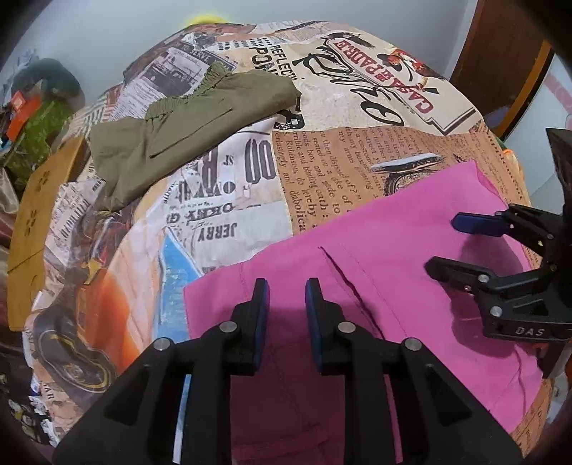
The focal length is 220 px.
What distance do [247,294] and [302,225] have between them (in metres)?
0.075

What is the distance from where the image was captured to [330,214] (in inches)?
7.08

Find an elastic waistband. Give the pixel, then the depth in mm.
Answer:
[167,107], 274 mm

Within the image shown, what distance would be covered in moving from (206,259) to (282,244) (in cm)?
5.6

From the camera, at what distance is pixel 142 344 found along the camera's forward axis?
13.2cm

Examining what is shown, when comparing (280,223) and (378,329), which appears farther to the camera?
(280,223)

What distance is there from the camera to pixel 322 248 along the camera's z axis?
0.137 meters

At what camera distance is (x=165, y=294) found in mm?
137

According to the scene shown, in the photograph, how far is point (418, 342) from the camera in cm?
6.4

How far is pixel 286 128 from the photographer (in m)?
0.241

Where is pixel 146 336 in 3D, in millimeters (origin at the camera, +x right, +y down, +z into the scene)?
(-111, 83, 131)

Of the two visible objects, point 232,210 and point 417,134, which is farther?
point 417,134

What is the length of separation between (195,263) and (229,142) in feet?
0.424

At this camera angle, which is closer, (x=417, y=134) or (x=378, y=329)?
(x=378, y=329)

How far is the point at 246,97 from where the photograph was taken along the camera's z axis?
0.747ft

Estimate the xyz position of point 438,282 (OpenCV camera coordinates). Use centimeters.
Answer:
(10.4, 3.6, 12.3)

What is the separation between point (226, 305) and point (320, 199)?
0.390ft

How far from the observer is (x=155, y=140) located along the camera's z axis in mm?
243
